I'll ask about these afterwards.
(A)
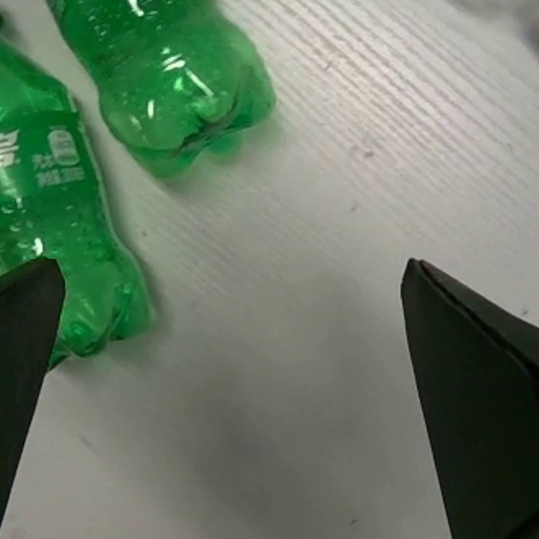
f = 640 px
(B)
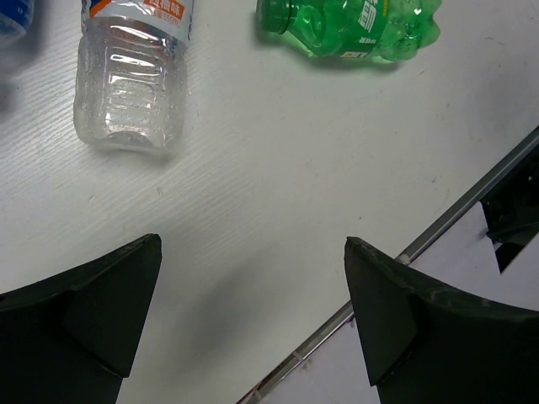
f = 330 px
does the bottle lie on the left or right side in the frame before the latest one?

Left

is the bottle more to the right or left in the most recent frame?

Right

